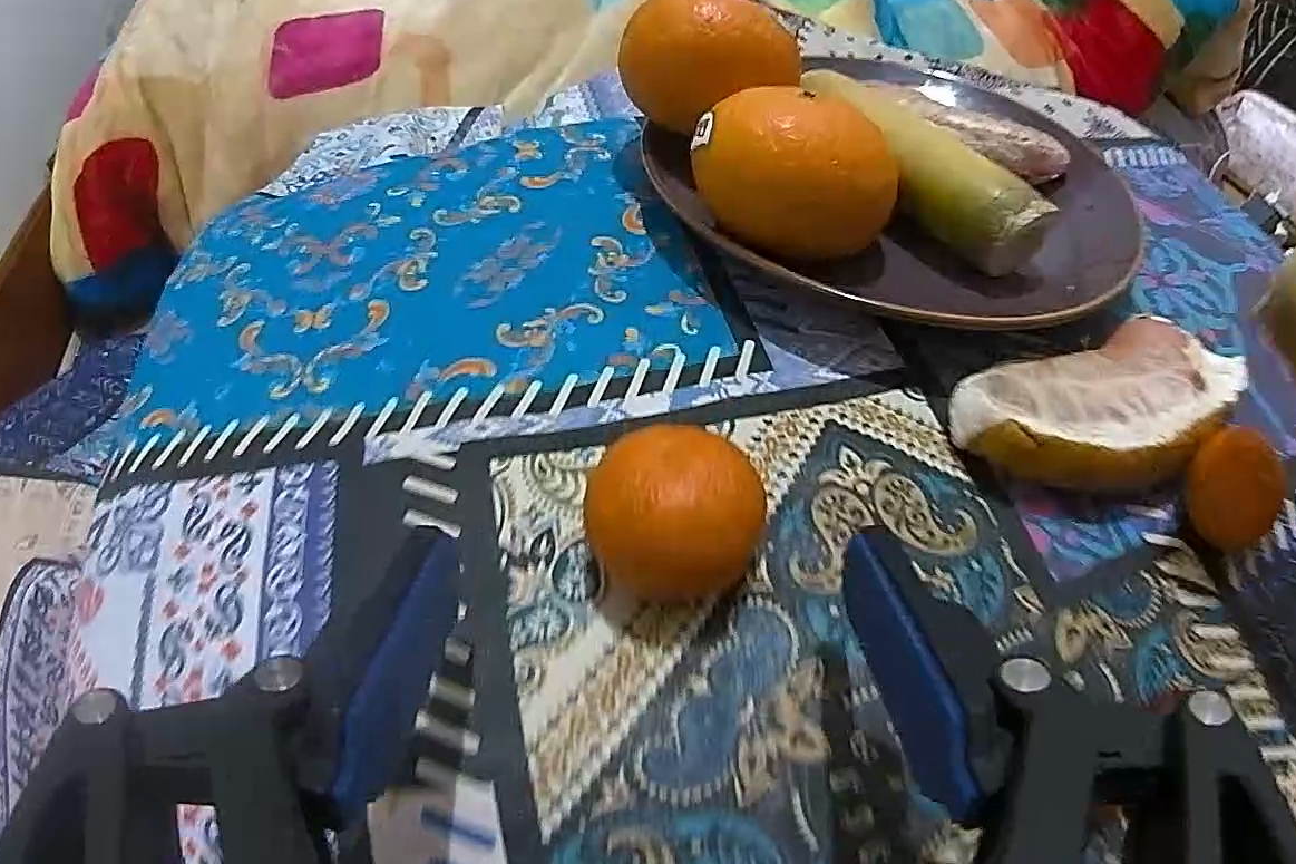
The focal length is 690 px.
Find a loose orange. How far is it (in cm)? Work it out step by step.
Pixel: (675, 510)
Endpoints: (582, 516), (767, 516)
Span in the image = 767 - 582 = 185 px
True span ≈ 3.6 cm
Depth = focal length × true span / span in the image = 690 × 3.6 / 185 = 13.4 cm
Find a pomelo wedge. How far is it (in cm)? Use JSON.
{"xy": [1093, 404], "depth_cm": 15.2}
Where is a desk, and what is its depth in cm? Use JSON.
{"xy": [296, 535], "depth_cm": 14.7}
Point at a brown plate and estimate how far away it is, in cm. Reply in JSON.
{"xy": [1088, 268], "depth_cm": 20.1}
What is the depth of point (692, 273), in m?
0.215
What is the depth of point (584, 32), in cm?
45.3
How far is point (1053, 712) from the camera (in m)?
0.062
